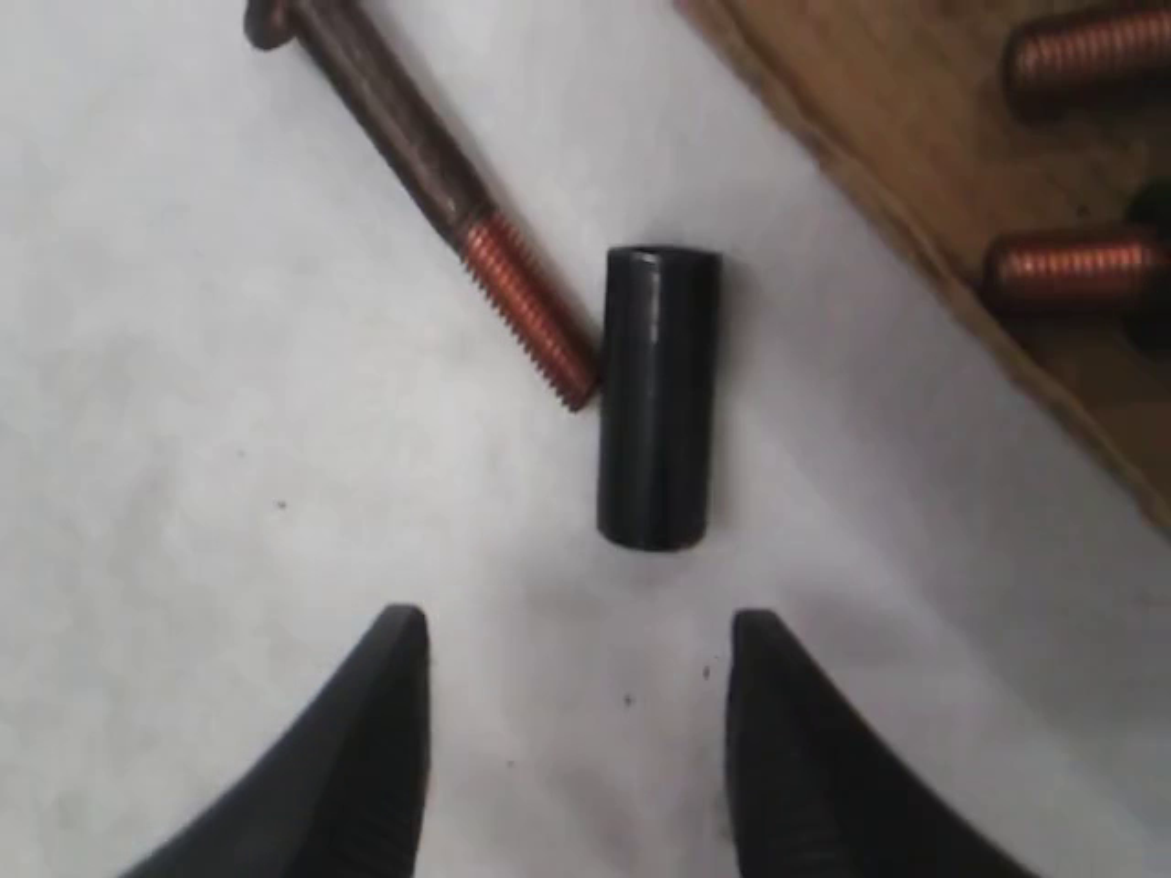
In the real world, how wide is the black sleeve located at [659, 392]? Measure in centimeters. It measures about 1.6 cm.
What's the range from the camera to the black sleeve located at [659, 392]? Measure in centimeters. The black sleeve located at [659, 392] sits about 12.5 cm away.
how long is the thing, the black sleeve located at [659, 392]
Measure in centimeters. close to 4.2 cm
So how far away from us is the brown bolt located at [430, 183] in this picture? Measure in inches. I'd estimate 5.2 in.
